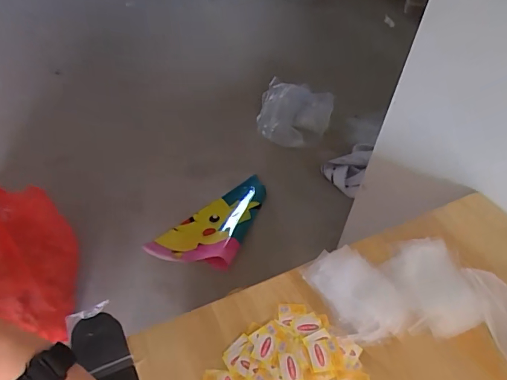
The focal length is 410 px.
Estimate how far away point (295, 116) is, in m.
1.608
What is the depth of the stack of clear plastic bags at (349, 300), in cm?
58.8
